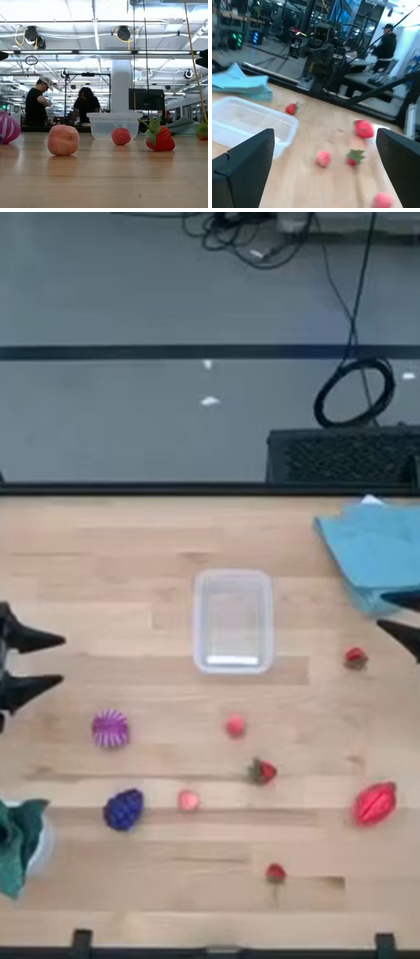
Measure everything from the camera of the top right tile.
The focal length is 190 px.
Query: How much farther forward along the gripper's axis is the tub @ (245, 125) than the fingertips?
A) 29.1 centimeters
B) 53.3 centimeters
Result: A)
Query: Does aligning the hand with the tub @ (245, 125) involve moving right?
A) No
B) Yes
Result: A)
